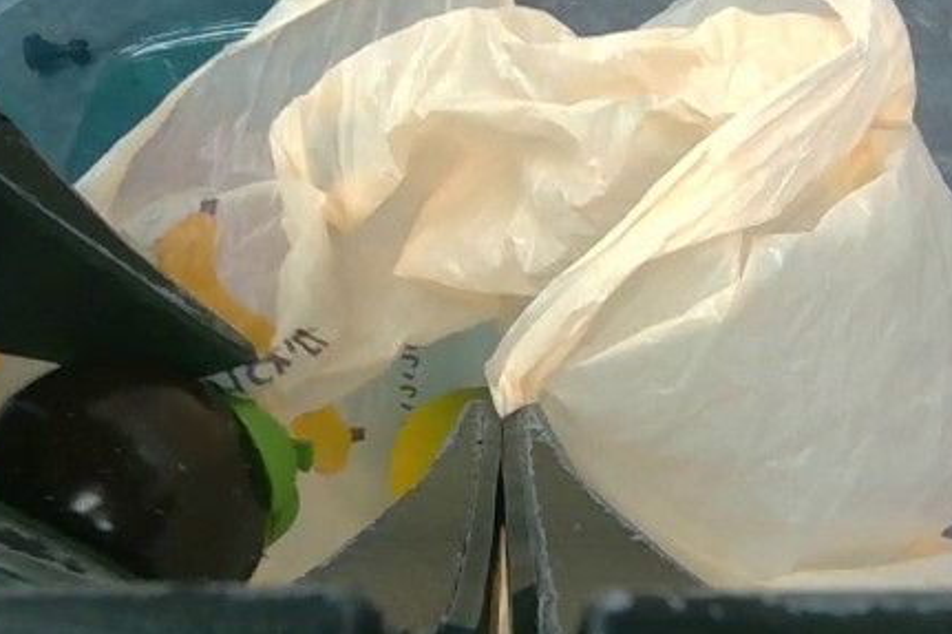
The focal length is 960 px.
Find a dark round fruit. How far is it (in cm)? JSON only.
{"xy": [115, 456], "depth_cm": 19.0}
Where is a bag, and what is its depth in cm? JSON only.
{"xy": [389, 140], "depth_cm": 22.7}
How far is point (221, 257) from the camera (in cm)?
24.0
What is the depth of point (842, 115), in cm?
16.4
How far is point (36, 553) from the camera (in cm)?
16.2
